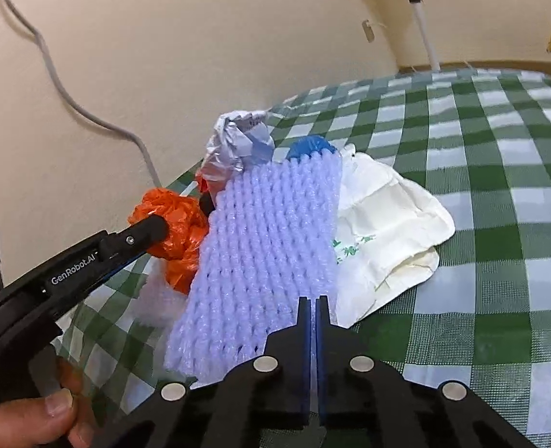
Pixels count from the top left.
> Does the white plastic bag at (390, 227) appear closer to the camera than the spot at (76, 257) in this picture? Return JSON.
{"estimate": false}
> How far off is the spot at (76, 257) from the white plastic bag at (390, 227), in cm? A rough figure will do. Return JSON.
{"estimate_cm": 17}
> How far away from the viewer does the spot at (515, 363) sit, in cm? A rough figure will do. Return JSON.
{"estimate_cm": 8}
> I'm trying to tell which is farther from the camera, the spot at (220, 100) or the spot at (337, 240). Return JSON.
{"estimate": "spot at (220, 100)"}
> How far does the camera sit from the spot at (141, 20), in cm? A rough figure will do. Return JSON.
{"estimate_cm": 33}
